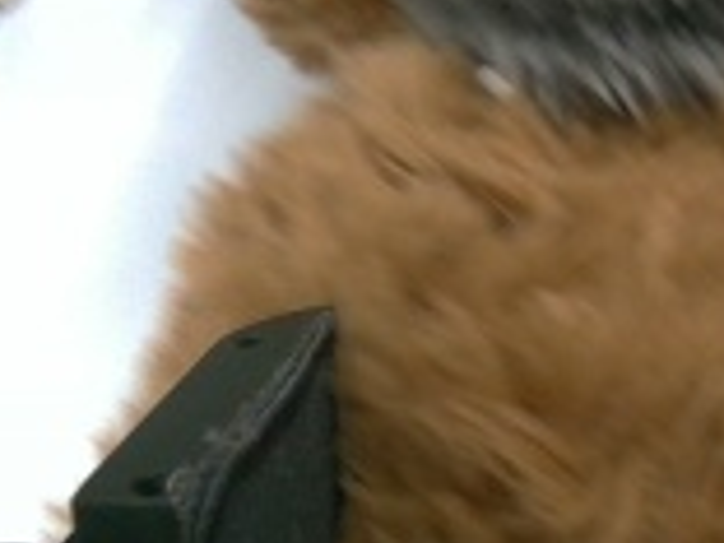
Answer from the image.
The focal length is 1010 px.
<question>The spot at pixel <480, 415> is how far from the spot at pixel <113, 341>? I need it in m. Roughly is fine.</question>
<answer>0.16 m.</answer>
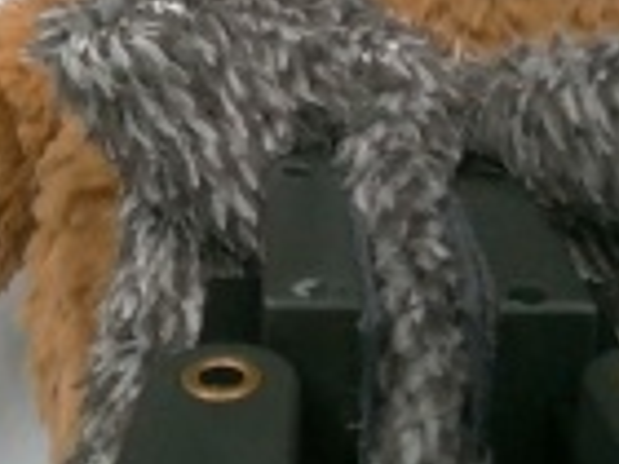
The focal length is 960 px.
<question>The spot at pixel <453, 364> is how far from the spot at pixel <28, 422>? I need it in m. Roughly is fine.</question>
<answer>0.15 m.</answer>
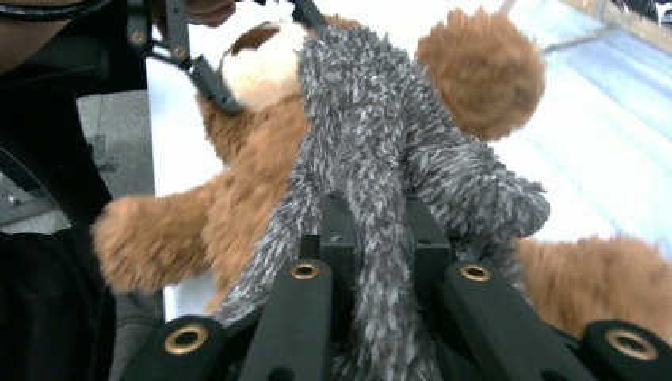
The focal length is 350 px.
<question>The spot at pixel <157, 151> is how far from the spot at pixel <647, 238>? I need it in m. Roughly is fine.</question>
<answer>0.38 m.</answer>
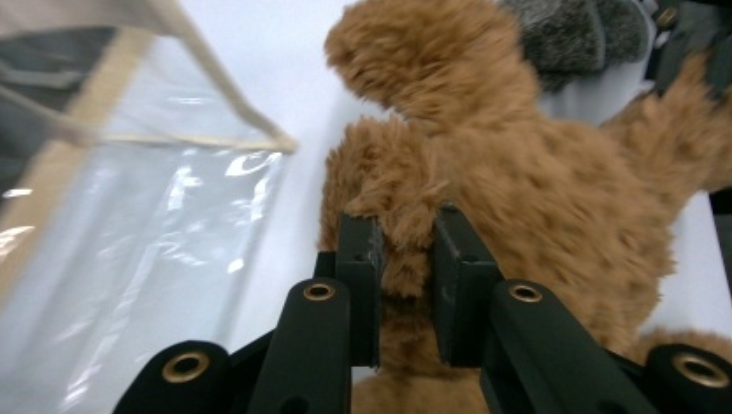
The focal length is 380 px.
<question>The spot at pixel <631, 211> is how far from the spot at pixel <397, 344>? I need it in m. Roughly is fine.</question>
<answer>0.09 m.</answer>
